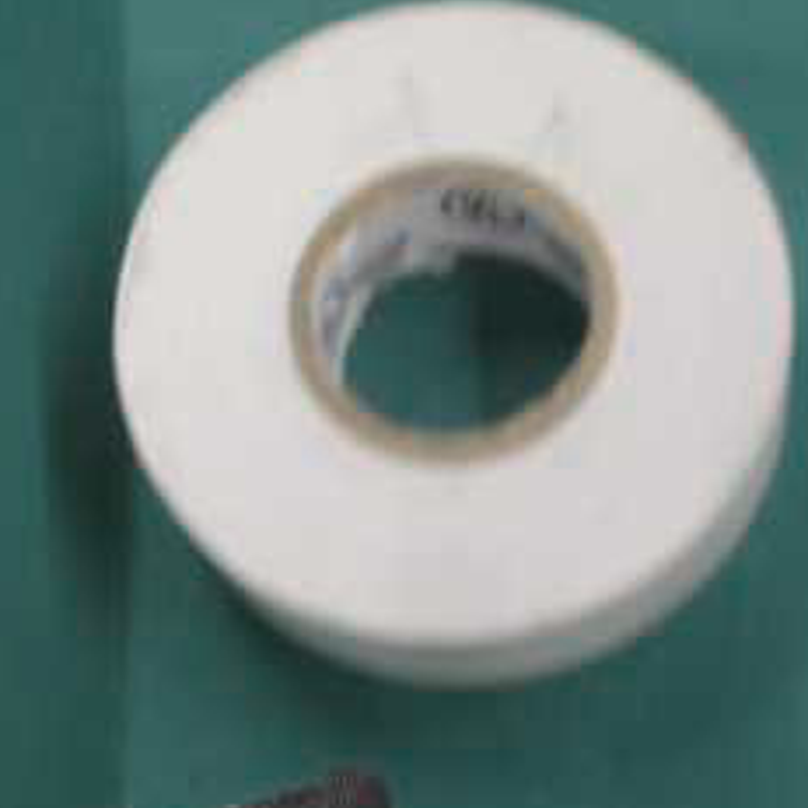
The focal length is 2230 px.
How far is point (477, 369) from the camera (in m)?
0.265
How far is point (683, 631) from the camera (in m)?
0.258
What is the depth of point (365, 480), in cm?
24.3
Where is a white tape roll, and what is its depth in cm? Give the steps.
Pixel: (410, 138)
Endpoints: (223, 94), (706, 576)
Apparent size = √((706 - 223)² + (576 - 94)²) = 682 px
True size ≈ 7.8 cm
Distance = focal length × true size / apparent size = 2230 × 7.8 / 682 = 25.5 cm
